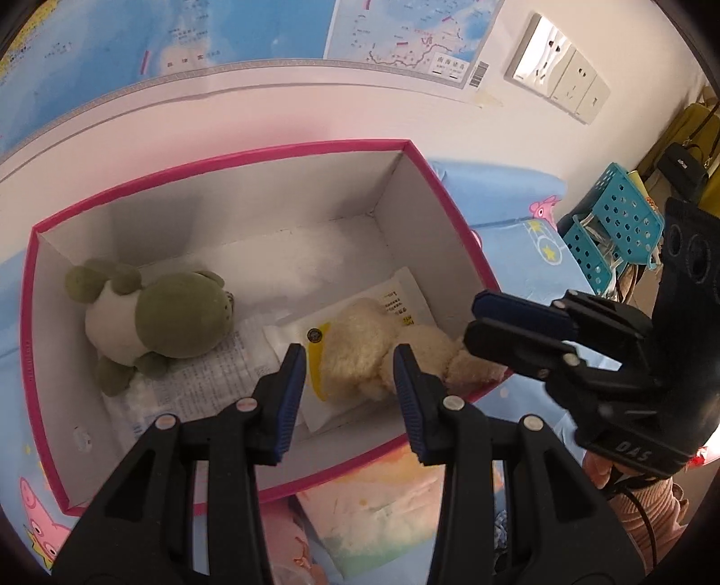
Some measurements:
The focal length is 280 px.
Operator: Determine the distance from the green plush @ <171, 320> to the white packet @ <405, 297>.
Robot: 6.2 in
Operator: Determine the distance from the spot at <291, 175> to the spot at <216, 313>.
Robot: 3.7 in
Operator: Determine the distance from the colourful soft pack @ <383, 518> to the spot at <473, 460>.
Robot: 3.7 in
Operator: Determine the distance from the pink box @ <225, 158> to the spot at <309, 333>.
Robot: 4.8 in
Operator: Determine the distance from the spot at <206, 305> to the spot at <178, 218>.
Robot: 2.4 in
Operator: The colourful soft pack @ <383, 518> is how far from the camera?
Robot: 4.1 in
